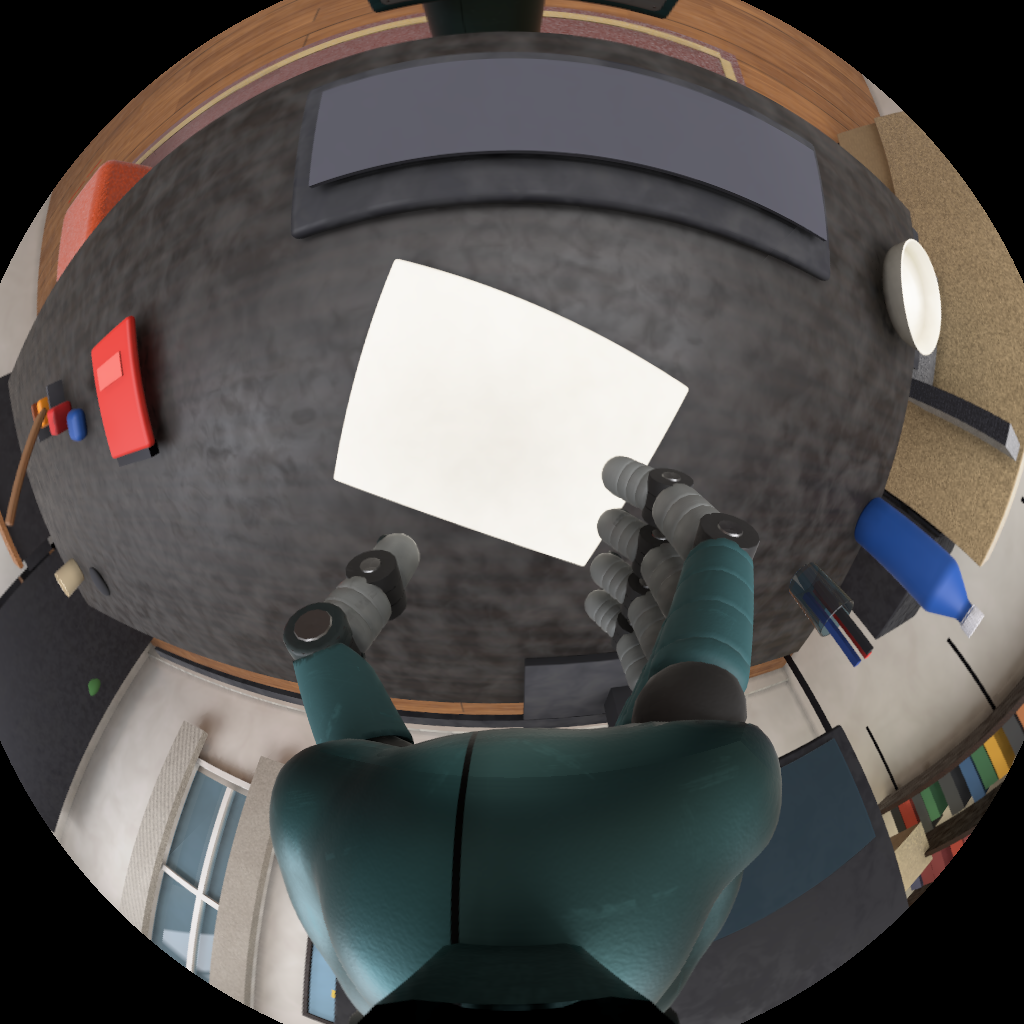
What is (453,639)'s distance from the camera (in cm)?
39.8

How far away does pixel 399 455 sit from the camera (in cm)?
27.2

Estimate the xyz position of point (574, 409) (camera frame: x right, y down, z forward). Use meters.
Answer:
(0.049, -0.081, 0.256)

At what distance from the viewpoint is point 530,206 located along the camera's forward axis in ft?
0.59

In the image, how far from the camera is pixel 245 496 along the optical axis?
0.29 m

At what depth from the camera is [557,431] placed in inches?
10.45

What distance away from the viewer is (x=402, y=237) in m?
0.19

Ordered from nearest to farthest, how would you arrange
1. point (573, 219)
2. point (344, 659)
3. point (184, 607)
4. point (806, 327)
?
point (344, 659)
point (573, 219)
point (806, 327)
point (184, 607)

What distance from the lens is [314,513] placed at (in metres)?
0.31

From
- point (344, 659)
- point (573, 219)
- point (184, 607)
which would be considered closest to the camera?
point (344, 659)

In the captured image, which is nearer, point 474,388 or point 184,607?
point 474,388

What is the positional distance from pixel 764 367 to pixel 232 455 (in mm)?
544

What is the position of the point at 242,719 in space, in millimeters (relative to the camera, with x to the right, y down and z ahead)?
(-1999, 1539, 1599)

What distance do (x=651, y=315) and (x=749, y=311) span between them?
105 millimetres

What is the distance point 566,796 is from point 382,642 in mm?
445

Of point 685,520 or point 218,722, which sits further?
point 218,722

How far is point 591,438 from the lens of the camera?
10.57 inches

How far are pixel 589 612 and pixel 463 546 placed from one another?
19.4 centimetres

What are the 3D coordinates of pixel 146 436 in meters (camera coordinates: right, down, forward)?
(-0.414, -0.086, 0.213)

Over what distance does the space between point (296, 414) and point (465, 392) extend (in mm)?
161

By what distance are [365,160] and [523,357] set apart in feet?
0.67

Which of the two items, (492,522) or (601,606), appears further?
(492,522)

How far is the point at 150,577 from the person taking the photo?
0.37 meters
